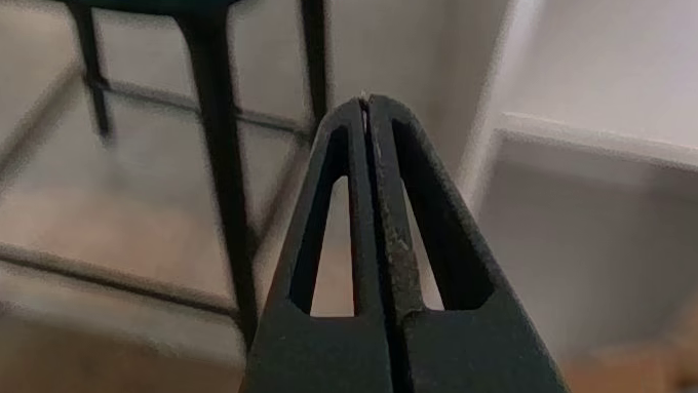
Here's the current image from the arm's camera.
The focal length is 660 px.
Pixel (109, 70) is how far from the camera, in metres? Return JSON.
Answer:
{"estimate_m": 1.281}
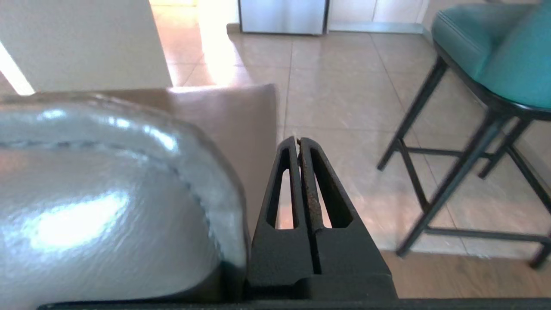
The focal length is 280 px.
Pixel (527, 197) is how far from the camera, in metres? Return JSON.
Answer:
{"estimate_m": 1.037}
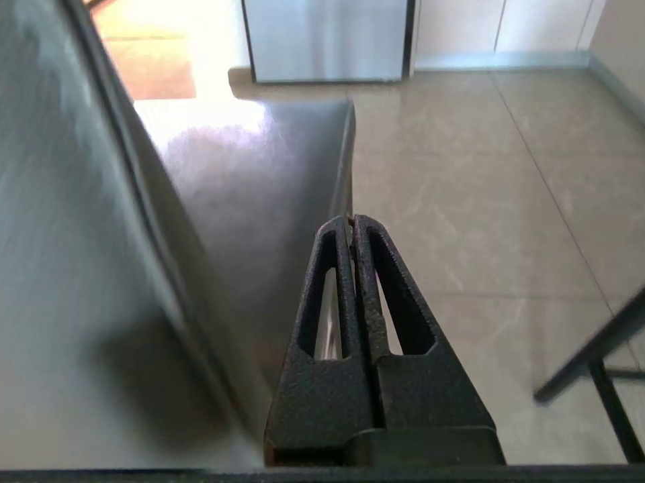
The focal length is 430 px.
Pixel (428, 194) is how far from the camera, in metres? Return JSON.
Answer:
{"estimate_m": 1.269}
